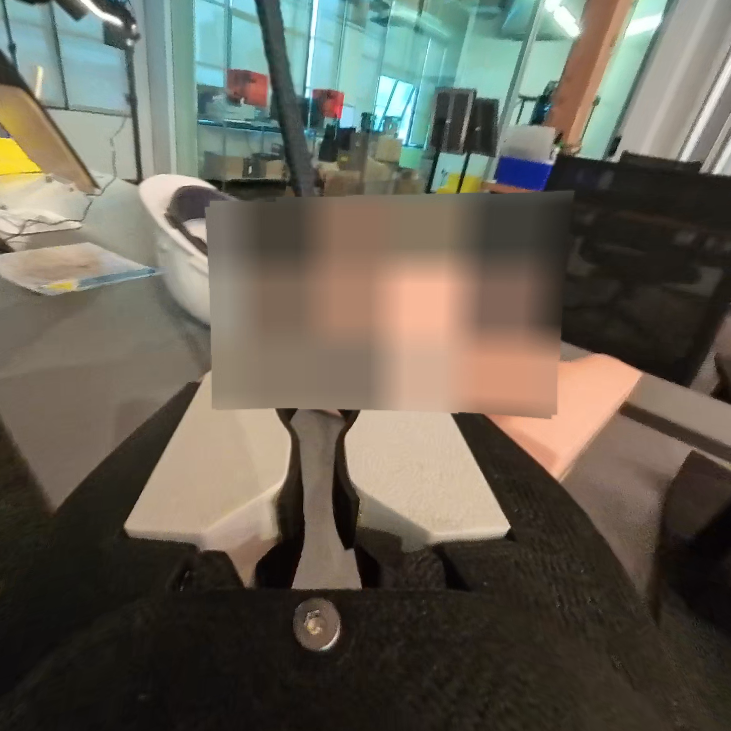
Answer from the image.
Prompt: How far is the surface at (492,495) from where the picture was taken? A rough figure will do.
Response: 7 cm

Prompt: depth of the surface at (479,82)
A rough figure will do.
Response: 412 cm

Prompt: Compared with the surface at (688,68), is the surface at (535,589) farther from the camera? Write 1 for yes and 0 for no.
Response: 0

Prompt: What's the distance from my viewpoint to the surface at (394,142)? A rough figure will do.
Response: 464 cm

